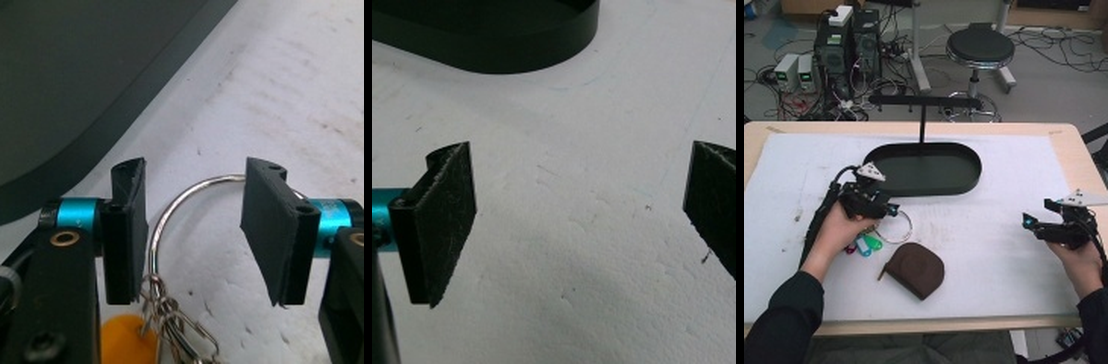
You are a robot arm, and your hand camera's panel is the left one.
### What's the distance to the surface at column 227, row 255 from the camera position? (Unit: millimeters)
Roughly 137 millimeters from the viewpoint.

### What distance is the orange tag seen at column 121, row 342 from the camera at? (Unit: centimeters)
Roughly 11.7 centimeters from the viewpoint.

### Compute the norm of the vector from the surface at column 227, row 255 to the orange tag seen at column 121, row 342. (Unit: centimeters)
I'd say 5.2 centimeters.

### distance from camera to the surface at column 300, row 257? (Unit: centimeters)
Looks like 7.8 centimeters.

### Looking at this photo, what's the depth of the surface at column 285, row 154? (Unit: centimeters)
Looks like 16.1 centimeters.

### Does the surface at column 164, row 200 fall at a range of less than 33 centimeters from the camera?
yes

